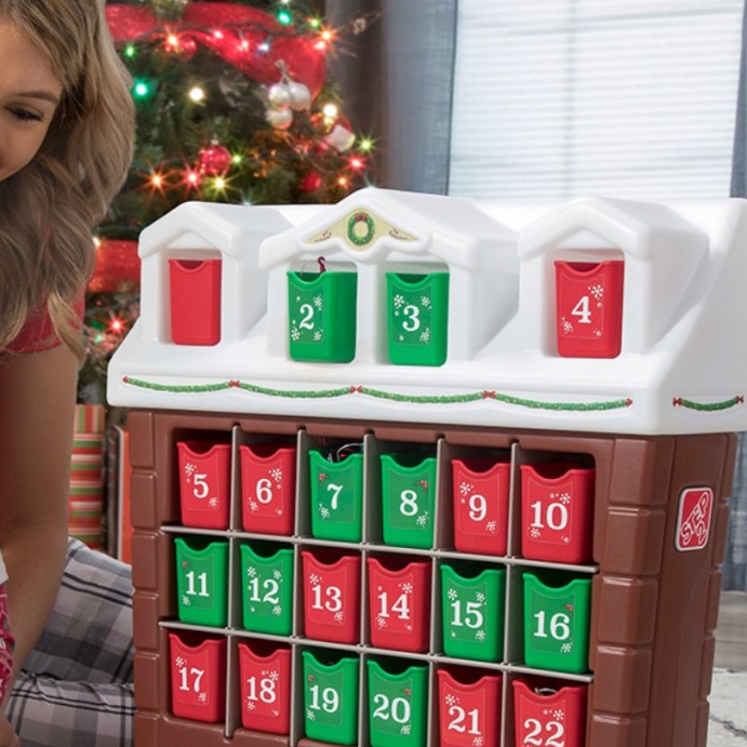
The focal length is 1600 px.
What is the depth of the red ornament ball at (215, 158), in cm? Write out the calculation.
Edges: (197, 161), (232, 161)
Actual size ≈ 6.4 cm
Size in pixels = 232 − 197 = 35 px
Distance = focal length × actual size ÷ size in pixels = 1600 × 6.4 ÷ 35 = 292.6 cm
